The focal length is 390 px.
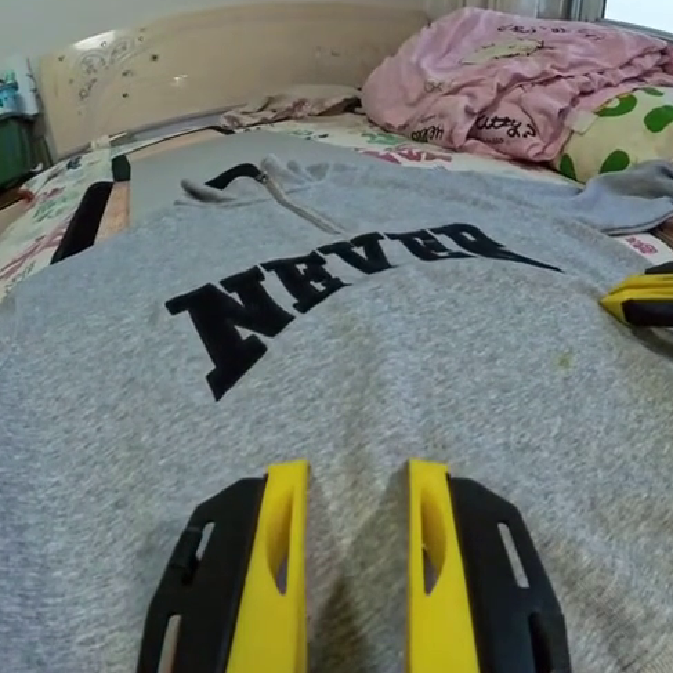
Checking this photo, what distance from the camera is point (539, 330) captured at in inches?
11.48

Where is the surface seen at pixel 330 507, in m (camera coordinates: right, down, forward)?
(-0.003, 0.083, 0.178)

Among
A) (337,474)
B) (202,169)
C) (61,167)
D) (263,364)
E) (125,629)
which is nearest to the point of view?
(125,629)

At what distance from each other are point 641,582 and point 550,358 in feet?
0.562

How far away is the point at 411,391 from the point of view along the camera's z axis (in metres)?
0.237

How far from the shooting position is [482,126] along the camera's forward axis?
970mm

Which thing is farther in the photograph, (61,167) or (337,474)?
(61,167)

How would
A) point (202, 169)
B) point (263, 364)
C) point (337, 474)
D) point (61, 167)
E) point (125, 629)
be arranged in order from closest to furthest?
1. point (125, 629)
2. point (337, 474)
3. point (263, 364)
4. point (202, 169)
5. point (61, 167)

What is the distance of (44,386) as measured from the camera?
0.254m

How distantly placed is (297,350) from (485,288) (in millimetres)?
179

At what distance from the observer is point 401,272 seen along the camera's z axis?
0.355 metres

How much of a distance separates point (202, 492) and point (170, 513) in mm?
20

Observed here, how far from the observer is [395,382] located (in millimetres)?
243

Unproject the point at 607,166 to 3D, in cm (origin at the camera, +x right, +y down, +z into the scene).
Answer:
(62.7, -46.0, 78.9)

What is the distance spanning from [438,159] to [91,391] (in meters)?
0.854

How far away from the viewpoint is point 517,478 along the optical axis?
187 mm

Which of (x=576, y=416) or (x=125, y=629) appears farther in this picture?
(x=576, y=416)

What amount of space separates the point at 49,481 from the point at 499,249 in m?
0.455

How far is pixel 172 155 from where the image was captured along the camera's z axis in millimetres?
1195

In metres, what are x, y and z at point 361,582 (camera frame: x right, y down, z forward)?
(0.010, 0.107, 0.147)

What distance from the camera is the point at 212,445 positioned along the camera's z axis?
211 mm

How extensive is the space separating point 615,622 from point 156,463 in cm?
25.9

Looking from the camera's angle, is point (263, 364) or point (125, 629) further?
point (263, 364)
